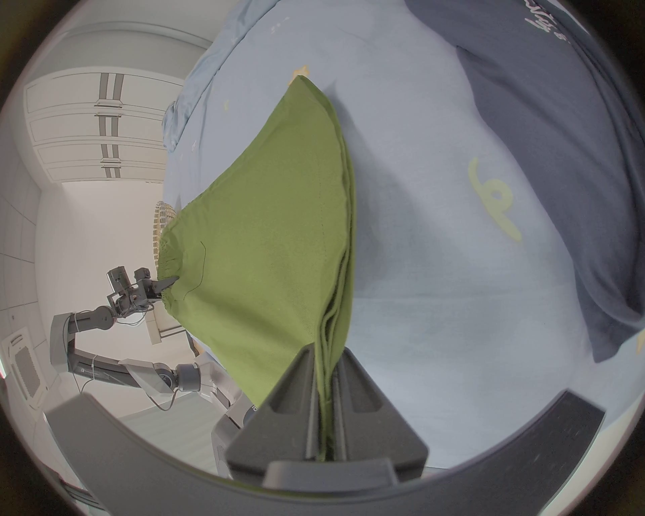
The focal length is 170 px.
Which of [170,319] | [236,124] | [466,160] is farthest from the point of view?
[170,319]

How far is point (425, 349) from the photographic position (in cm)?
9.9

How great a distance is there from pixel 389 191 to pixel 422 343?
4.10 inches

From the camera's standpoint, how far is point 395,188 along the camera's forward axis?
0.104 metres

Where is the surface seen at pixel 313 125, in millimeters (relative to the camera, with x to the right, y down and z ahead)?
(-6, -108, 121)

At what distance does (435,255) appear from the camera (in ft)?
0.307

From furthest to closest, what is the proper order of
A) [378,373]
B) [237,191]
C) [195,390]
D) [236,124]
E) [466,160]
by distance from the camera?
[195,390]
[236,124]
[237,191]
[378,373]
[466,160]

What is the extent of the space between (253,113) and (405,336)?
1.034ft

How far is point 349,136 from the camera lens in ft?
0.387

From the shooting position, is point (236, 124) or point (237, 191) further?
point (236, 124)

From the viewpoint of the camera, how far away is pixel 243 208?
189 millimetres

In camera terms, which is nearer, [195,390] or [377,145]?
[377,145]

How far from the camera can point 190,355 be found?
2.502m

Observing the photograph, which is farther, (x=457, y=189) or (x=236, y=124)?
(x=236, y=124)

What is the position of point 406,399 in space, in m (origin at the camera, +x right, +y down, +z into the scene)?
(0.067, 0.112, 0.105)

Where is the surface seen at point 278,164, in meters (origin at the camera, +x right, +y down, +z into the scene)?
(-0.041, -0.088, 0.150)

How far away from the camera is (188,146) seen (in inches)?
17.37

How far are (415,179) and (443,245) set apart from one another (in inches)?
1.73

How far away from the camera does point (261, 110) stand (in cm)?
18.4

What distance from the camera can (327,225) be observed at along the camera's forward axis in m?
0.124

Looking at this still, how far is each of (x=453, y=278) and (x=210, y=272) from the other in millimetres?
302

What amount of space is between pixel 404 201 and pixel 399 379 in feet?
0.422

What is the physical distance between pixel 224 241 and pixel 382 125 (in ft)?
0.743
